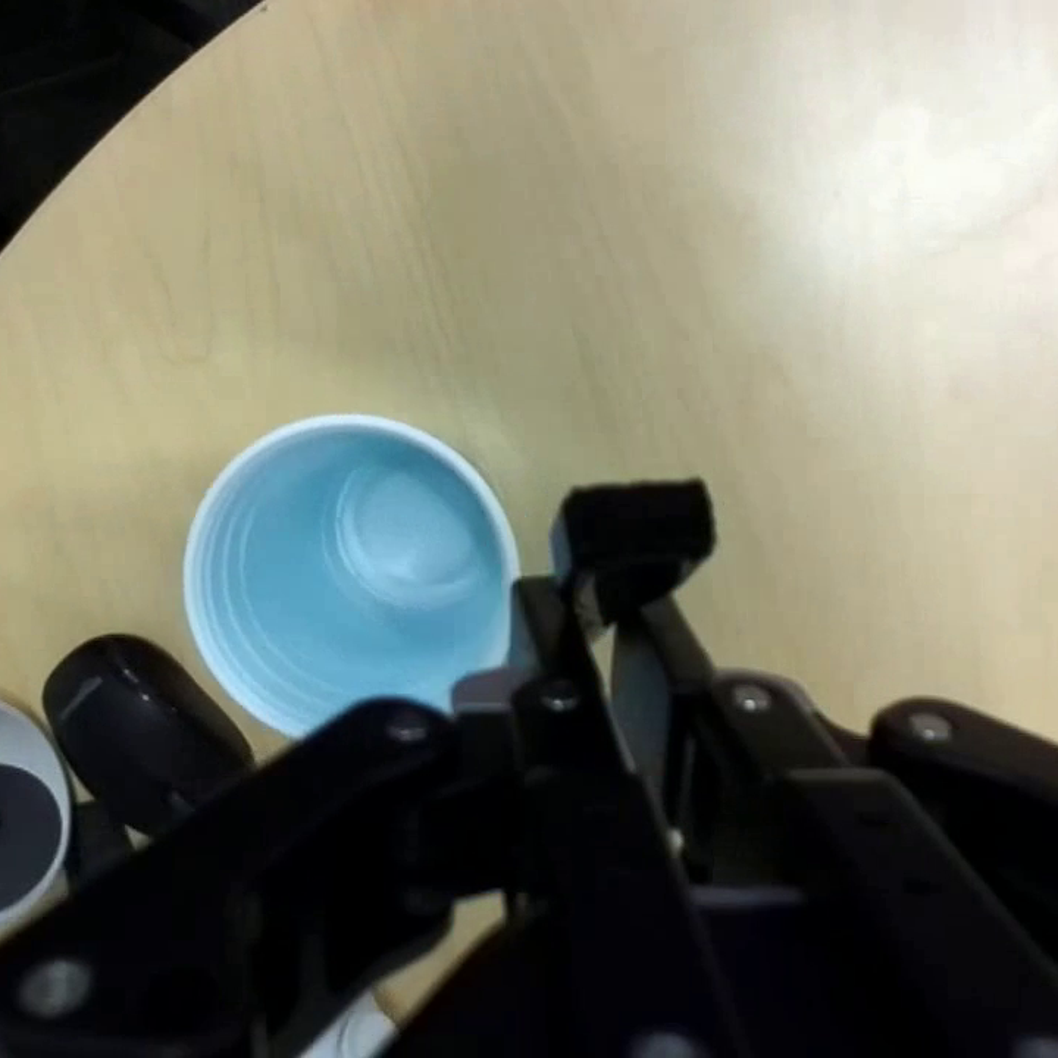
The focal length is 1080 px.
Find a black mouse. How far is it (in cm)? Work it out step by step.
Location: (152, 744)
Opposite edges: (79, 776), (196, 682)
Size in pixels = sqrt((196 - 79)**2 + (776 - 682)**2) = 150 px
Real size ~ 5.8 cm
Distance from the camera = focal length * real size / size in pixels = 1080 * 5.8 / 150 = 41.8 cm
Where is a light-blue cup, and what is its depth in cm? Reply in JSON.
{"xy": [354, 567], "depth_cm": 40.7}
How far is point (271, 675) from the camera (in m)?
0.321
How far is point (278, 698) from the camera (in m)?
0.315
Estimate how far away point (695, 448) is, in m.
0.400
